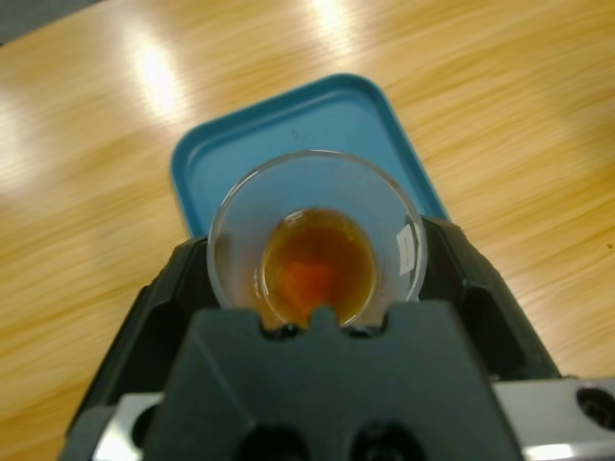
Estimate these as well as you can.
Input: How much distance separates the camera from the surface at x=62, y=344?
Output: Its depth is about 20.0 centimeters.
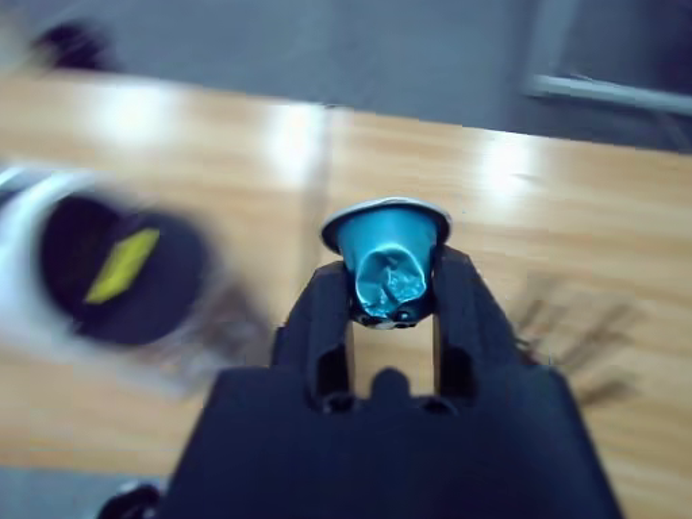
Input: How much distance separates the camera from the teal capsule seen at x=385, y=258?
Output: Its depth is about 9.6 centimeters.
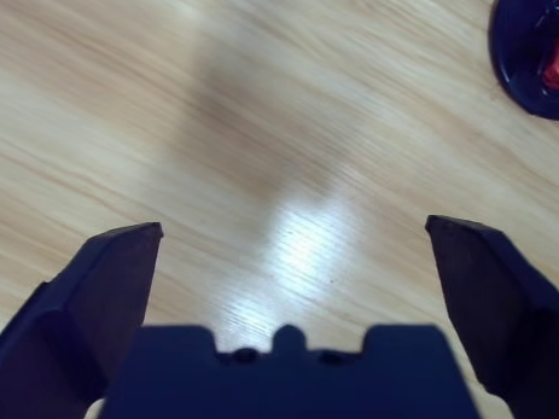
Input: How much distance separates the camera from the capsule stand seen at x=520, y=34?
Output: Its depth is about 23.5 centimeters.
